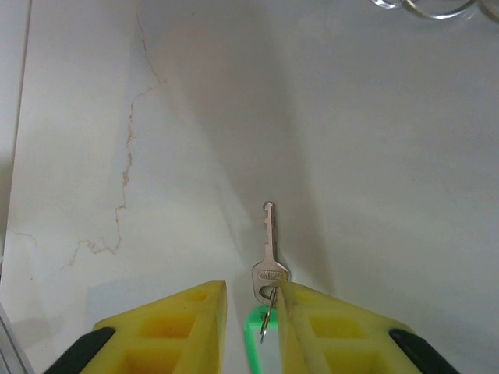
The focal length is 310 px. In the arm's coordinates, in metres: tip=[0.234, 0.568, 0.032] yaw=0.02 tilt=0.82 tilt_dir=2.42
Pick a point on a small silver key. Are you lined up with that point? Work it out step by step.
Small silver key: at (270, 245)
Going straight down, the gripper lands at: (278, 286)
Error right in the picture ~ -0.003 m
Error up in the picture ~ 0.013 m
Picture right, in the arm's axes = (cos(yaw), sin(yaw)) = (cos(0.02), sin(0.02)) = (1.000, 0.020)
Picture up, in the arm's axes = (-sin(yaw), cos(yaw)) = (-0.020, 1.000)
Move = error right * picture right + error up * picture up = -0.003 * (1.000, 0.020) + 0.013 * (-0.020, 1.000) = (-0.003, 0.013) m
New position = tip + move = (0.234, 0.568) + (-0.003, 0.013) = (0.231, 0.581) m
Distance to move = sqrt((-0.003)**2 + 0.013**2) = 0.013 m
Lined up (within 0.02 m)? 0.013 < 0.02, so yes
